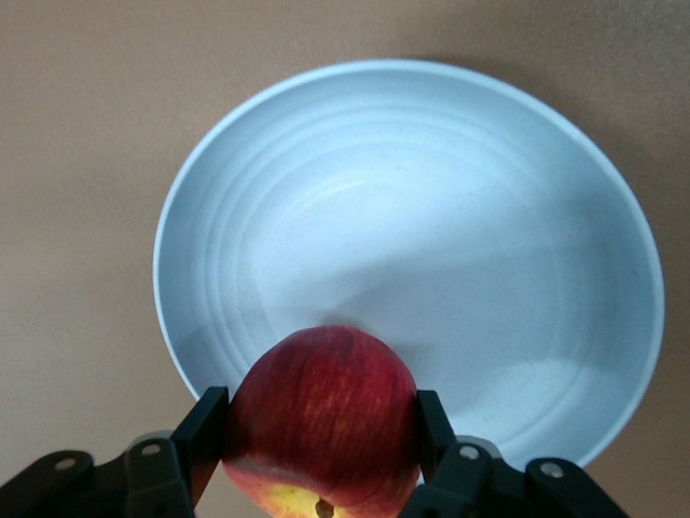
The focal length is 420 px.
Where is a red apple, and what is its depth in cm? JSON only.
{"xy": [325, 414], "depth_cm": 12.5}
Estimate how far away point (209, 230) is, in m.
0.181
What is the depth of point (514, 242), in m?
0.158
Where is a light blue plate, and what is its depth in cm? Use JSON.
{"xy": [430, 216], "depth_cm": 16.4}
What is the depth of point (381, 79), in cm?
13.7
